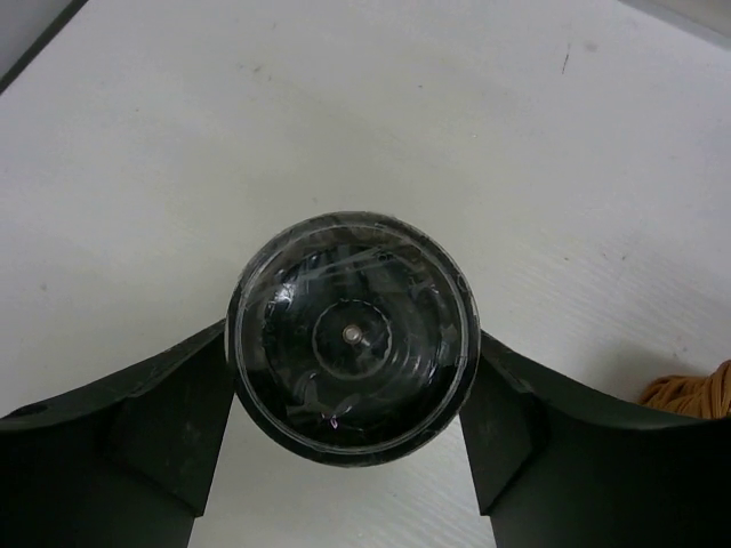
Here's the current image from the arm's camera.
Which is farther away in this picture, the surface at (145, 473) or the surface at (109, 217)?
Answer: Between the surface at (109, 217) and the surface at (145, 473), the one that lies farther from the camera is the surface at (109, 217).
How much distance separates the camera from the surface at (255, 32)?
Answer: By my estimate, the surface at (255, 32) is 28.7 cm from the camera.
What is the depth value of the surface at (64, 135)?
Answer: Measured from the camera, the surface at (64, 135) is 26.4 cm away.
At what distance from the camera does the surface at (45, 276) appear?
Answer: The surface at (45, 276) sits 24.3 cm from the camera.
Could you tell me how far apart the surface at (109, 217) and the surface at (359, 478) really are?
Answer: The surface at (109, 217) and the surface at (359, 478) sit about 19.9 cm from each other.
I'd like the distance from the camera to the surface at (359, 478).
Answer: In camera coordinates, the surface at (359, 478) has a depth of 22.2 cm.
